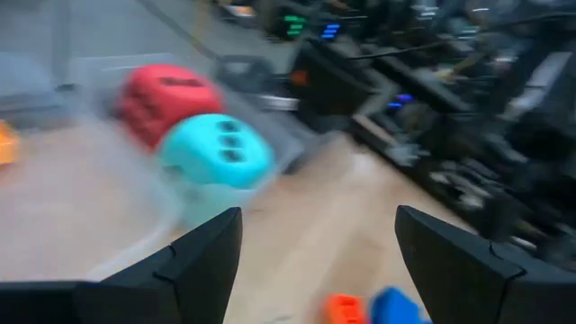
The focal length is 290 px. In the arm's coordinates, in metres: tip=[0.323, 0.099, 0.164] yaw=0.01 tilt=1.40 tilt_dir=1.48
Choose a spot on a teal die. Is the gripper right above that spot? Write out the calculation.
Teal die: pixel (216, 148)
Going straight down, the gripper lands: below the image
Offset right in the image ≈ -0.044 m
Offset up in the image ≈ 0.138 m
Image right, in the arm's axes = (cos(yaw), sin(yaw)) = (cos(0.01), sin(0.01)) = (1.000, 0.010)
Image up, in the arm's axes = (-sin(yaw), cos(yaw)) = (-0.010, 1.000)
Move = offset right * image right + offset up * image up = -0.044 * (1.000, 0.010) + 0.138 * (-0.010, 1.000) = (-0.045, 0.138) m
Goal = tip + move = (0.323, 0.099) + (-0.045, 0.138) = (0.278, 0.237) m
Length of the move = sqrt((-0.045)^2 + 0.138^2) = 0.145 m
Lined up (within 0.02 m)? 0.145 >= 0.02, so no
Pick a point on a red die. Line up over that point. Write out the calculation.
Red die: pixel (166, 97)
Going straight down, the gripper lands: below the image
Offset right in the image ≈ -0.105 m
Offset up in the image ≈ 0.186 m
Image right, in the arm's axes = (cos(yaw), sin(yaw)) = (cos(0.01), sin(0.01)) = (1.000, 0.010)
Image up, in the arm's axes = (-sin(yaw), cos(yaw)) = (-0.010, 1.000)
Move = offset right * image right + offset up * image up = -0.105 * (1.000, 0.010) + 0.186 * (-0.010, 1.000) = (-0.107, 0.185) m
Goal = tip + move = (0.323, 0.099) + (-0.107, 0.185) = (0.216, 0.284) m
Length of the move = sqrt((-0.107)^2 + 0.185^2) = 0.214 m
Lined up before the move (within 0.02 m)? 0.214 >= 0.02, so no
